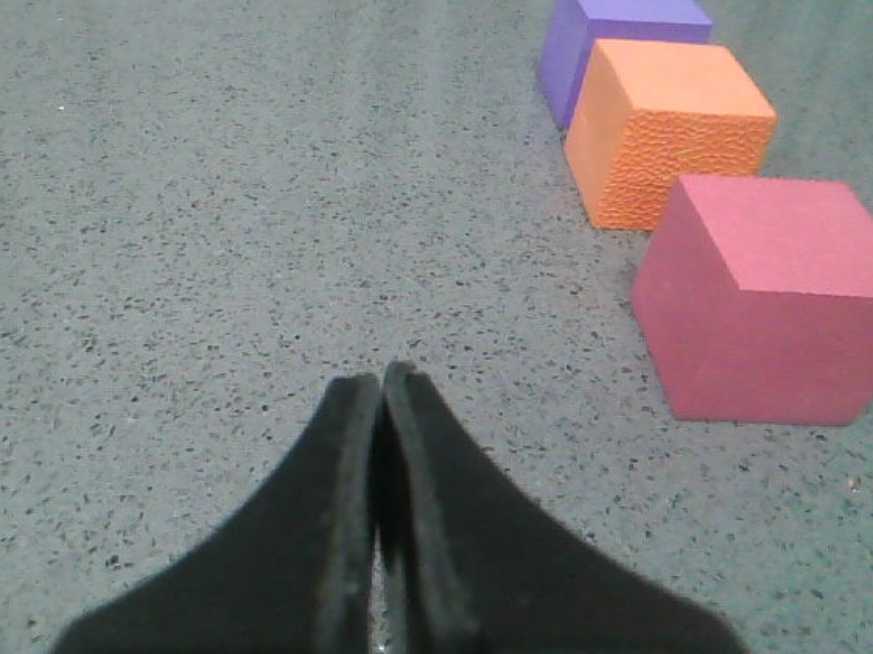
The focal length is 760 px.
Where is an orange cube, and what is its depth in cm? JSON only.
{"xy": [668, 111], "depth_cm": 29.7}
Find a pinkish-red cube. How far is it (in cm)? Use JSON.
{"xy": [755, 287], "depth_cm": 21.9}
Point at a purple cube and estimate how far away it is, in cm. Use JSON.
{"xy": [620, 7], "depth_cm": 37.4}
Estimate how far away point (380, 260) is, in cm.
30.7
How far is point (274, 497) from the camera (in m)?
0.08
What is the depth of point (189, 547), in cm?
20.9
